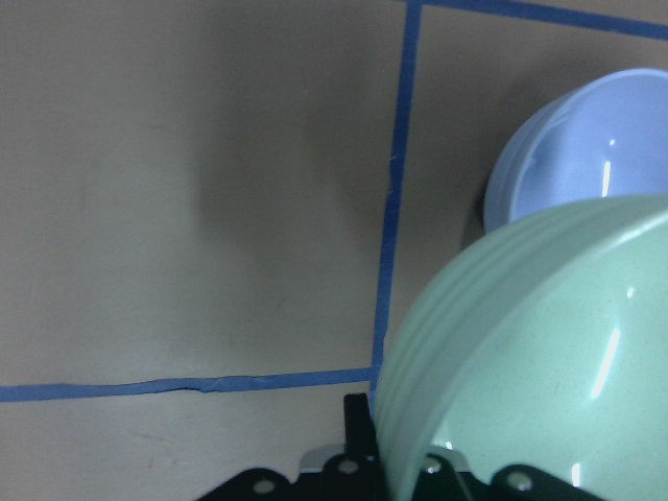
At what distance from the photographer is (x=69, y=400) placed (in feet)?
0.966

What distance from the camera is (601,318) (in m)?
0.178

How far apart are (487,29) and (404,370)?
25.2 centimetres

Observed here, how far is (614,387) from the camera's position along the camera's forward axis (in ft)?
0.605

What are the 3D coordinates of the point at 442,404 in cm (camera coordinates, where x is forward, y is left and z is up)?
(10.8, -2.2, -3.4)

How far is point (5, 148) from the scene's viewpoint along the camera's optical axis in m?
0.255

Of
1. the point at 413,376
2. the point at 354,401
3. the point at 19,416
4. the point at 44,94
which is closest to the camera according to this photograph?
the point at 413,376

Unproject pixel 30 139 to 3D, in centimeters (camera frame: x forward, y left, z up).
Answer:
(25.7, 16.4, 5.8)

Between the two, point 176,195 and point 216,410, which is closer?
point 176,195

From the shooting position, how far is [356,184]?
1.010 feet

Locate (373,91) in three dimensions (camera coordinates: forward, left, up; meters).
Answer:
(0.295, -0.019, 0.095)

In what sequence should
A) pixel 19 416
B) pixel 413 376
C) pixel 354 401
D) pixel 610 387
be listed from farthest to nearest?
pixel 19 416 → pixel 610 387 → pixel 354 401 → pixel 413 376

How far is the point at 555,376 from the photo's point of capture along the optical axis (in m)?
0.182

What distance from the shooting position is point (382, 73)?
293 mm

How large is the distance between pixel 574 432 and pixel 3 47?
315 mm

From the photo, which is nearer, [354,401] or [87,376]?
[354,401]

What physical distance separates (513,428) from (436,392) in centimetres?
8.9

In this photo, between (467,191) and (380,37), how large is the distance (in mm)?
113

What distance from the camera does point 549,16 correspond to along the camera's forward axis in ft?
1.018

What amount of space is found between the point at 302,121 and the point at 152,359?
0.565 ft

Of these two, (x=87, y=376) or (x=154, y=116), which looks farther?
(x=87, y=376)

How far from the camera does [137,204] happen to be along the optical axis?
10.95 inches

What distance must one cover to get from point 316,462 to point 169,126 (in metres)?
0.210
